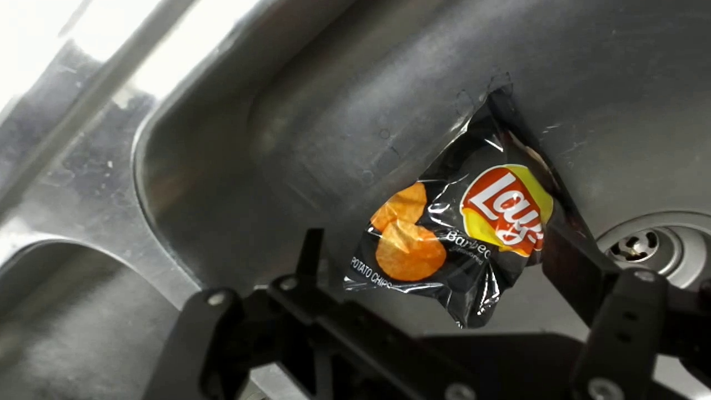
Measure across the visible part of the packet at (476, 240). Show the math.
Real size ≈ 8.8 cm
Endpoints: (415, 181), (516, 279)
Size in the image = sqrt((516 - 415)^2 + (279 - 181)^2) = 141 px
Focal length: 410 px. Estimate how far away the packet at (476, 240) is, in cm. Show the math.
Depth = focal length * real size / size in the image = 410 * 8.8 / 141 = 25.6 cm
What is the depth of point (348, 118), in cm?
27.3
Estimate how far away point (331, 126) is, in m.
0.277
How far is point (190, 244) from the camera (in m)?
0.200
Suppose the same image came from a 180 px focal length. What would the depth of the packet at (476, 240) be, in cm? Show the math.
Depth = focal length * real size / size in the image = 180 * 8.8 / 141 = 11.2 cm
